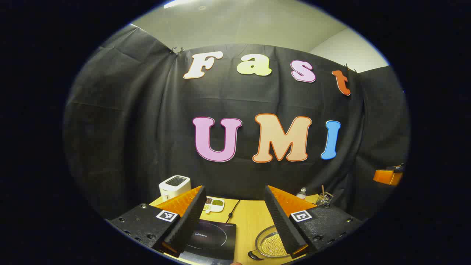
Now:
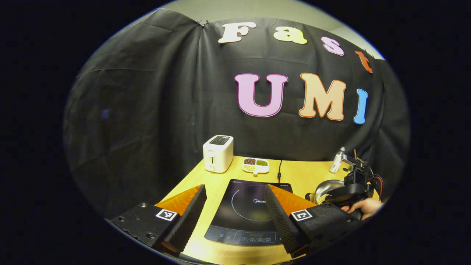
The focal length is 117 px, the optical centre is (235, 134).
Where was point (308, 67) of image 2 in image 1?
[267, 105]
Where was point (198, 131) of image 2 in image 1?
[161, 169]
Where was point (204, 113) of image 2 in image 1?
[166, 152]
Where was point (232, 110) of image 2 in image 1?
[191, 152]
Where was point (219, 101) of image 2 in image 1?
[178, 143]
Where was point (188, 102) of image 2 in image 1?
[152, 140]
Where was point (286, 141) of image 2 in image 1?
[243, 184]
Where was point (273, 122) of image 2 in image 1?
[229, 166]
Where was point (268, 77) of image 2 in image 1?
[222, 121]
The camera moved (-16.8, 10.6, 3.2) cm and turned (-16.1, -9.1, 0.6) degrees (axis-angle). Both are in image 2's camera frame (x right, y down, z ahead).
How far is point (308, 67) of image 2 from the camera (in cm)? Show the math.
Same point in image 1: (267, 105)
Lens distortion: too large to triangulate
Depth ≈ 52.7 cm
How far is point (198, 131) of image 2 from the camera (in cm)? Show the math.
Same point in image 1: (161, 169)
Lens distortion: too large to triangulate
Depth ≈ 86.9 cm
